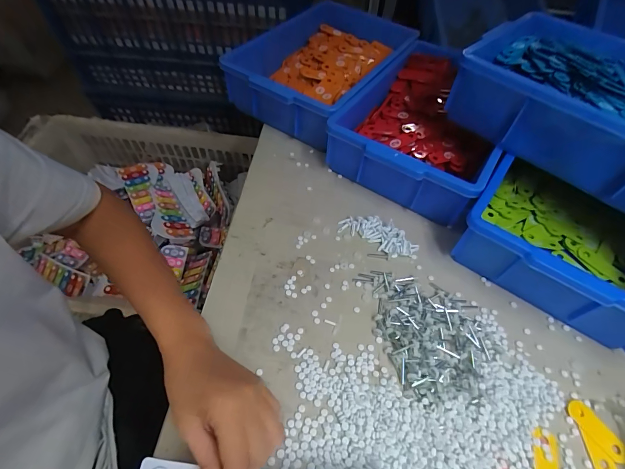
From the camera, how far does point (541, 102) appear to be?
0.38m

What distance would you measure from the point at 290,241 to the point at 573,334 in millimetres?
390

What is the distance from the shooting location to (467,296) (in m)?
0.43

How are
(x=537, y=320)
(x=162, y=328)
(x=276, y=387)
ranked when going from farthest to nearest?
(x=537, y=320)
(x=276, y=387)
(x=162, y=328)

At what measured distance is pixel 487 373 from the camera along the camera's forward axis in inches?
14.49

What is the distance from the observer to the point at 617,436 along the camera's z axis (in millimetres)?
341

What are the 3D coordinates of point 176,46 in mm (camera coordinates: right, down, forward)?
(-417, -576, 980)

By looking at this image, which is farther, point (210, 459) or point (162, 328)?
point (162, 328)

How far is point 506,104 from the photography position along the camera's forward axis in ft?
1.37

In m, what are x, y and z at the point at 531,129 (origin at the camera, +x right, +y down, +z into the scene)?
(0.283, -0.135, 0.412)

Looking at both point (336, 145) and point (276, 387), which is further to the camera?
point (336, 145)

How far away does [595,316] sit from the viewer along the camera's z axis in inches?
14.48

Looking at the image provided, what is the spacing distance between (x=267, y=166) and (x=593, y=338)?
51.8cm

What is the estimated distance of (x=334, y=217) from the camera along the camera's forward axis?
0.49 m

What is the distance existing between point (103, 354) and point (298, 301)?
236mm

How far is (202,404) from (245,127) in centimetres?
105.4

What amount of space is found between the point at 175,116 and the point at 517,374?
4.158 ft

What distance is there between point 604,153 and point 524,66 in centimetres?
20.3

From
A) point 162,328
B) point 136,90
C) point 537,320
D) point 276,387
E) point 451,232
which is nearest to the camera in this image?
point 162,328

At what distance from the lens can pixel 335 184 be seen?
1.779ft

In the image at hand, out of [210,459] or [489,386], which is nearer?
[210,459]

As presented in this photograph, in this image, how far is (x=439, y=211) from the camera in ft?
1.58

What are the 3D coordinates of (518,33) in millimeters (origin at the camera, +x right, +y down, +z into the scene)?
(319, -312, 495)
